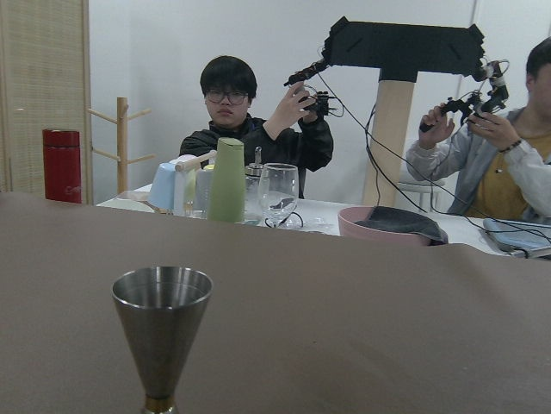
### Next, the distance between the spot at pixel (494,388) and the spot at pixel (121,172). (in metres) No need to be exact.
0.94 metres

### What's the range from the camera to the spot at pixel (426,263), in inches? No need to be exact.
22 inches

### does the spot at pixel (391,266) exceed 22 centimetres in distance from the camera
yes

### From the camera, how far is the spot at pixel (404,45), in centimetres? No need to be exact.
110 centimetres

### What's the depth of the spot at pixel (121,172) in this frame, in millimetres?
1029 millimetres

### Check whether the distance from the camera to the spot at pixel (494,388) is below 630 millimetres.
yes

